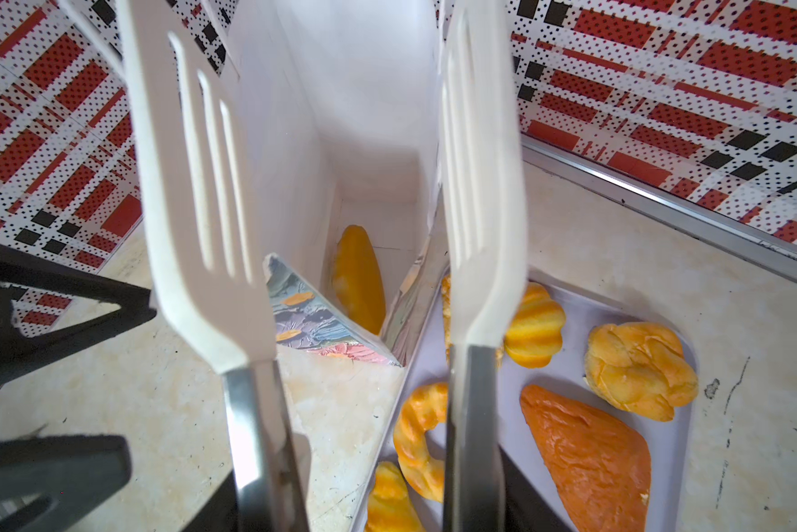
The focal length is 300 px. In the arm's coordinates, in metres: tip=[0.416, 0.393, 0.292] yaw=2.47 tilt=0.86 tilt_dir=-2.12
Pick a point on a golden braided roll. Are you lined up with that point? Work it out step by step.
Golden braided roll: pixel (425, 407)
Going straight down, the gripper lands at: (398, 407)
Gap right in the picture: about 0.029 m
Gap up in the picture: about 0.000 m
Picture right, in the arm's axes = (cos(yaw), sin(yaw)) = (cos(2.47), sin(2.47)) = (-0.783, 0.622)
Picture up, in the arm's axes = (-sin(yaw), cos(yaw)) = (-0.622, -0.783)
Move = gap right * picture right + gap up * picture up = 0.029 * (-0.783, 0.622) + 0.000 * (-0.622, -0.783) = (-0.023, 0.018) m
New position = tip + move = (0.416, 0.393) + (-0.023, 0.018) = (0.393, 0.411) m
Length of the move = sqrt((-0.023)^2 + 0.018^2) = 0.029 m
Lined up (within 0.02 m)? 0.029 >= 0.02, so no
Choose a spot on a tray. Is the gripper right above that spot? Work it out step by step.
Tray: pixel (587, 313)
Going straight down, the gripper lands at: (398, 407)
Gap right in the picture: about 0.218 m
Gap up in the picture: about 0.092 m
Picture right, in the arm's axes = (cos(yaw), sin(yaw)) = (cos(2.47), sin(2.47)) = (-0.783, 0.622)
Picture up, in the arm's axes = (-sin(yaw), cos(yaw)) = (-0.622, -0.783)
Move = gap right * picture right + gap up * picture up = 0.218 * (-0.783, 0.622) + 0.092 * (-0.622, -0.783) = (-0.228, 0.064) m
New position = tip + move = (0.416, 0.393) + (-0.228, 0.064) = (0.188, 0.457) m
Length of the move = sqrt((-0.228)^2 + 0.064^2) = 0.237 m
Lined up (within 0.02 m)? 0.237 >= 0.02, so no
